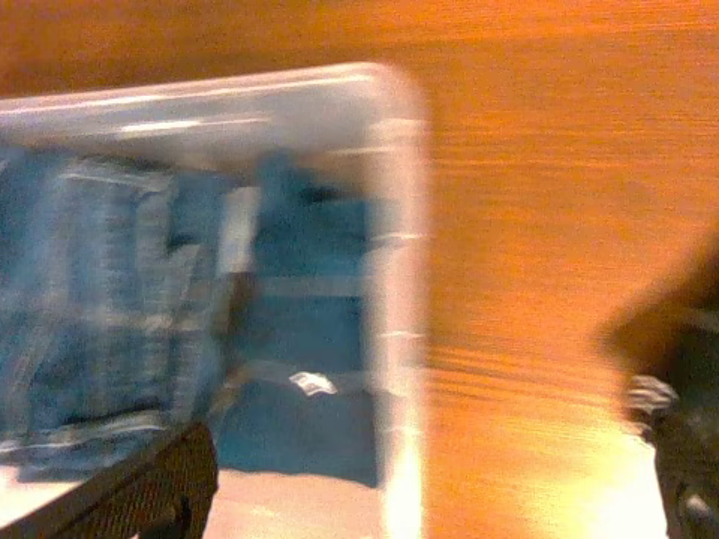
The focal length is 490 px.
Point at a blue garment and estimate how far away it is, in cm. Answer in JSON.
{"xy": [80, 361], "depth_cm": 32.9}
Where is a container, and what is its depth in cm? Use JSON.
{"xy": [336, 113], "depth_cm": 29.7}
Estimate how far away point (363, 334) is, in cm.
34.4
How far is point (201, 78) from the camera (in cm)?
41.5
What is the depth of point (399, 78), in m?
0.380
